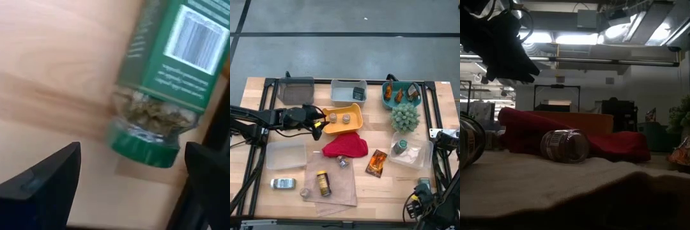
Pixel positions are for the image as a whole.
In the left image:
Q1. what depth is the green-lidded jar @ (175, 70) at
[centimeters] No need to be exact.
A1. 9 cm from the camera.

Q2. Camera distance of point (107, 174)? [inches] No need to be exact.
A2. It's 6 in away.

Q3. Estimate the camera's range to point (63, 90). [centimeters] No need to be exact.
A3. It's 13 cm away.

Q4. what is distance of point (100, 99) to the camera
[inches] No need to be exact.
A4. The depth is 5 in.

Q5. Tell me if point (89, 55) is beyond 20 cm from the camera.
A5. No

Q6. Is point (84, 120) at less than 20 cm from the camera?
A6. Yes

